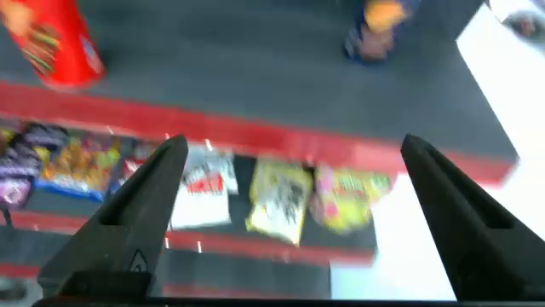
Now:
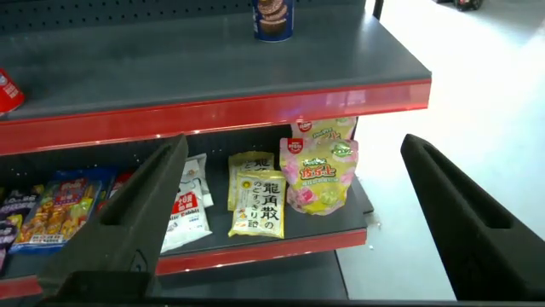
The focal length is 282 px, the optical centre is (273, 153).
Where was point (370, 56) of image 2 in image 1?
[461, 119]
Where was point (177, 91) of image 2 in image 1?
[267, 111]
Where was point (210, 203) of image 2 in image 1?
[235, 190]
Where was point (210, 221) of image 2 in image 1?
[231, 206]
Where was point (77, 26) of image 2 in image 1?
out of view
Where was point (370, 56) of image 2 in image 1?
[462, 120]
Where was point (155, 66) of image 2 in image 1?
[241, 66]
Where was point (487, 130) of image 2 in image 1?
hidden
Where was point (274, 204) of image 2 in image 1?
[296, 207]
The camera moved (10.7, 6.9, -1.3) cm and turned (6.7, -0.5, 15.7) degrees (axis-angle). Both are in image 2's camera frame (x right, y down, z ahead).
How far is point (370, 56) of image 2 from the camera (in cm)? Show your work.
Match in image 1: (461, 119)
Lens distortion: small
Without the rotation = (461, 119) rotated by (-6.7, 0.5, -15.7) degrees = (450, 102)
Parallax in x = 450 - 370 = 80 px
Pixels from centre = 450 - 273 = 177 px
Depth = (focal length · move right - pixels from centre · move ahead) / parallax = (282 · 10.7 - 177 · (-1.3)) / 80 = (3017.4 - (-230.1)) / 80 = 3247.5 / 80 = 40.6 cm
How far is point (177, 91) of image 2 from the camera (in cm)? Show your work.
Match in image 1: (267, 111)
Lens distortion: small
Without the rotation = (267, 111) rotated by (-6.7, 0.5, -15.7) degrees = (263, 147)
Parallax in x = 263 - 177 = 86 px
Pixels from centre = 263 - 273 = -10 px
Depth = (focal length · move right - pixels from centre · move ahead) / parallax = (282 · 10.7 - (-10) · (-1.3)) / 86 = (3017.4 - 13) / 86 = 3004.4 / 86 = 34.9 cm
